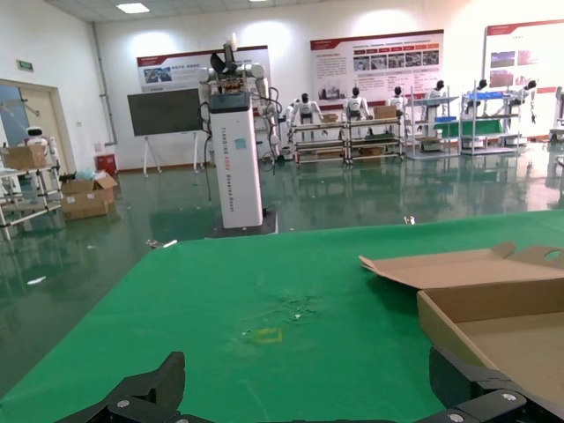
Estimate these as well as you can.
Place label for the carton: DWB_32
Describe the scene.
A green-covered table fills the foreground, with an open cardboard box at the right and black gripper parts along the bottom edge. Behind it is a large room with a shiny green floor, a tall white robot, and several humanoid robots near shelves. Posters hang on the white walls.
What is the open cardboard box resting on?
A green-covered table
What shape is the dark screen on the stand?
The dark screen is rectangular.
What is the direct line distance between the spot at pixel column 486, row 111 and the spot at column 494, row 317? Tell me briefly.
Straight line: 6.34 m.
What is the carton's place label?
The carton's place label is DWB_32.
What is the distance between the camera and the spot at column 494, row 317? Tell me briefly.
I'd estimate 0.50 m.
